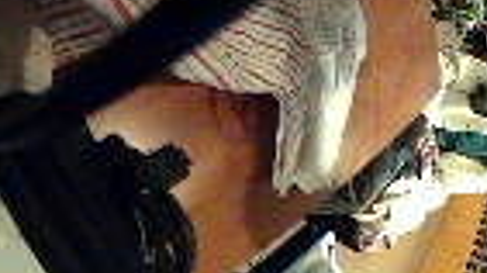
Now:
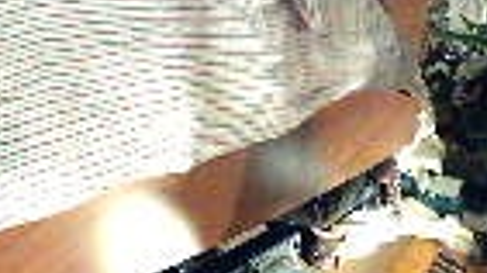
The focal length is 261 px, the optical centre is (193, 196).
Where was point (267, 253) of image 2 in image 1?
[294, 267]
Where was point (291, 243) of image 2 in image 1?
[324, 246]
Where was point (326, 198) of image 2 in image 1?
[358, 180]
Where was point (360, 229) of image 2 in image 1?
[403, 201]
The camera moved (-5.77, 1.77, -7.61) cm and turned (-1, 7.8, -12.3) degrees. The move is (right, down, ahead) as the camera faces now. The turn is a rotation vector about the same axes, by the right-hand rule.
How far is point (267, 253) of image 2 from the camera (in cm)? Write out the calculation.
Match in image 1: (294, 267)
Lens distortion: too large to triangulate
Depth by eye ≈ 43.5 cm
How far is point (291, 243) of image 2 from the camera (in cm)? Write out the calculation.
Match in image 1: (324, 246)
Lens distortion: too large to triangulate
Depth by eye ≈ 46.3 cm
